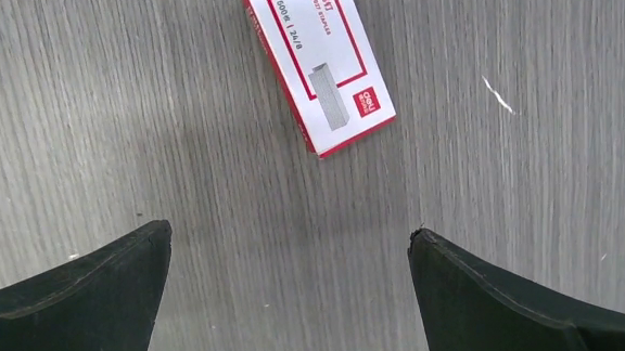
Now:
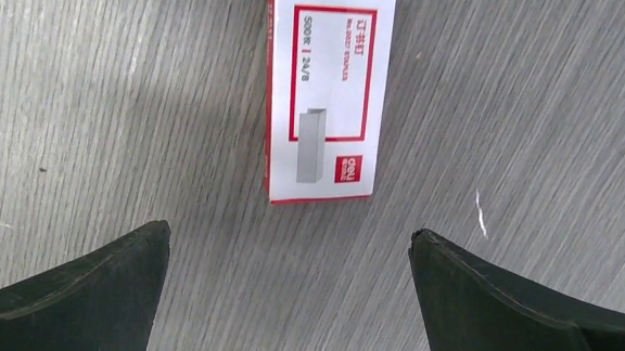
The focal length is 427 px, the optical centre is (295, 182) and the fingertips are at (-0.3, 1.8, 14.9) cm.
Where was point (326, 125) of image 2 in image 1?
[332, 75]
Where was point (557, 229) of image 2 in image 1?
[572, 78]
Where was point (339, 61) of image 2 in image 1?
[317, 22]
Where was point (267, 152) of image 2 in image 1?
[298, 118]
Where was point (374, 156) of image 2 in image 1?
[382, 83]
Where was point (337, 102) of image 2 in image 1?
[332, 53]
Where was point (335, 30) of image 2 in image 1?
[304, 1]
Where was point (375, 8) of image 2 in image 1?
out of view
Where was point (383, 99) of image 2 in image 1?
[366, 36]
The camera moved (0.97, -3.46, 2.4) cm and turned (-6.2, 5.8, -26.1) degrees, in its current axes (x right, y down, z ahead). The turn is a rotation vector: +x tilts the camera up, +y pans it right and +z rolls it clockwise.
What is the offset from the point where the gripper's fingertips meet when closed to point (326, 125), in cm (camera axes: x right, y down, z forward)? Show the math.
Match in image 1: (332, 75)
Lens distortion: small
With the camera's turn undone = (332, 75) rotated by (6.2, -5.8, 26.1) degrees = (345, 46)
Shift in y = 46 - 125 = -79 px
Pixels from centre = 46 - 182 = -136 px
Depth = (focal length * move down - pixels from centre * move ahead) / shift = (427 * (-3.46) - (-136) * 2.4) / (-79) = (-1477.42 - (-326.4)) / (-79) = -1151.02 / (-79) = 14.6 cm
Right of the camera = (x - centre x) * depth / focal length = (326 - 295) * 14.6 / 427 = 1.1 cm
Down from the camera = (y - centre y) * depth / focal length = (125 - 182) * 14.6 / 427 = -1.9 cm
From the fingertips = (right, down, depth) - fingertips = (1.1, -1.9, 14.6) - (-0.3, 1.8, 14.9) = (1.4, -3.7, -0.3) cm
If I closed now, would that point be between the fingertips? no
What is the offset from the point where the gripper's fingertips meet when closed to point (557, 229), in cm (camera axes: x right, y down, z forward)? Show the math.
Match in image 1: (572, 78)
Lens distortion: small
With the camera's turn undone = (572, 78) rotated by (6.2, -5.8, 26.1) degrees = (545, 156)
Shift in y = 156 - 229 = -73 px
Pixels from centre = 156 - 182 = -26 px
Depth = (focal length * move down - pixels from centre * move ahead) / shift = (427 * (-3.46) - (-26) * 2.4) / (-73) = (-1477.42 - (-62.4)) / (-73) = -1415.02 / (-73) = 19.4 cm
Right of the camera = (x - centre x) * depth / focal length = (557 - 295) * 19.4 / 427 = 11.9 cm
Down from the camera = (y - centre y) * depth / focal length = (229 - 182) * 19.4 / 427 = 2.1 cm
From the fingertips = (right, down, depth) - fingertips = (11.9, 2.1, 19.4) - (-0.3, 1.8, 14.9) = (12.2, 0.3, 4.5) cm
If I closed now, would that point be between the fingertips? no
